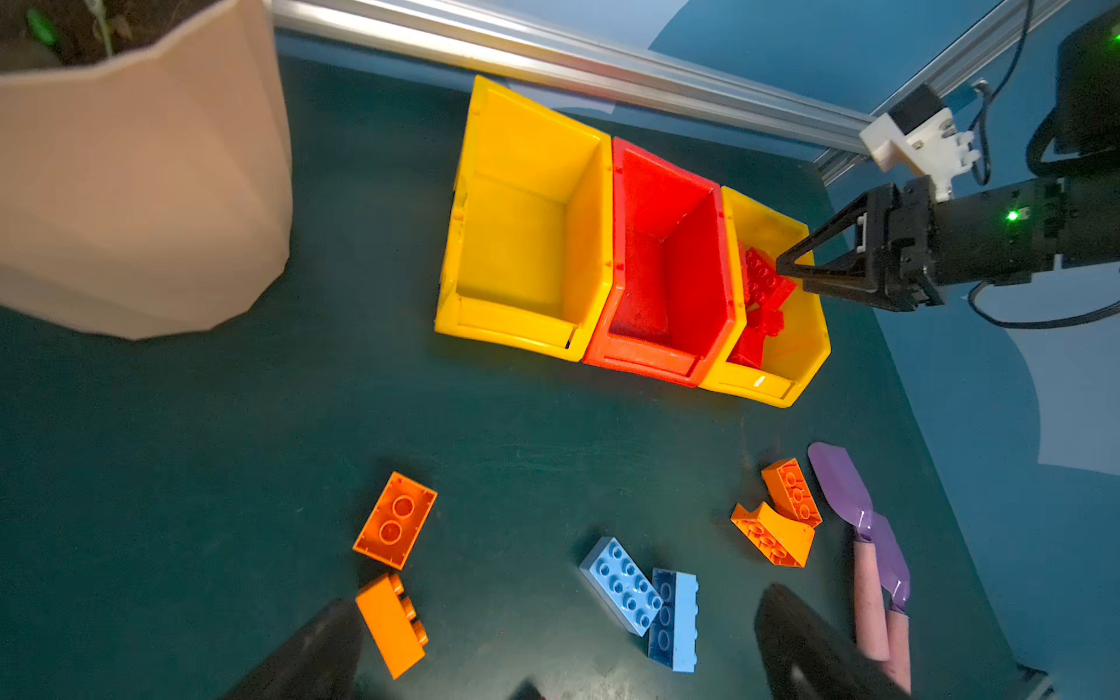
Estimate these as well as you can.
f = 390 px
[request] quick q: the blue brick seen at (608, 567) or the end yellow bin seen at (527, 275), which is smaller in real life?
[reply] blue brick
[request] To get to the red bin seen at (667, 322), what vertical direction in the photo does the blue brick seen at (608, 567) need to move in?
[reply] up
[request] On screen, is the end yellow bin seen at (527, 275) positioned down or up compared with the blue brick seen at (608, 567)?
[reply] up
